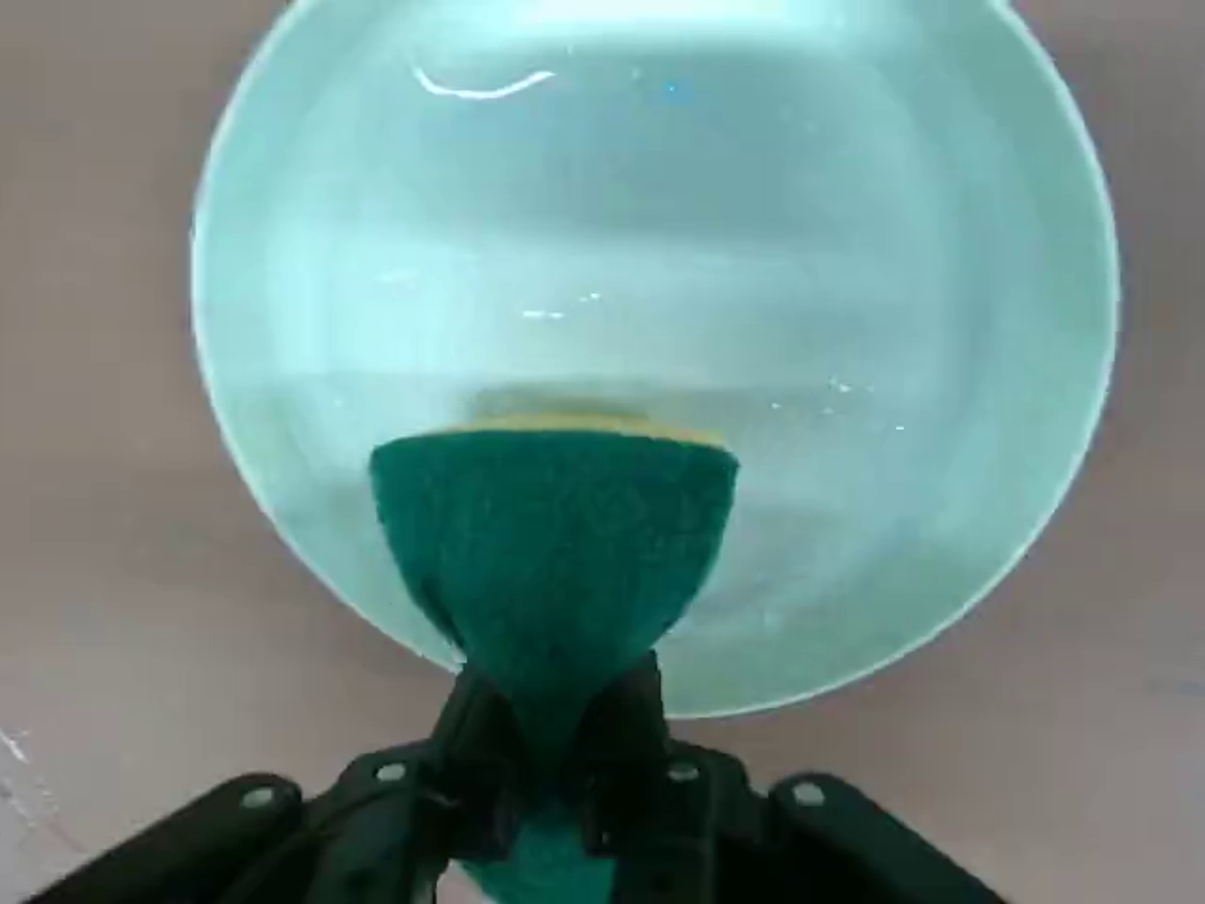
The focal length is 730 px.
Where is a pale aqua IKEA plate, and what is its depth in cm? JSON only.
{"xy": [754, 245], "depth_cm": 15.0}
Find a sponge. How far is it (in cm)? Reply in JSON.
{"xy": [550, 547], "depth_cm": 12.6}
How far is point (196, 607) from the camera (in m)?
0.222
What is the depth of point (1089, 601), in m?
0.187
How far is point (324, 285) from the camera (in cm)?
16.1
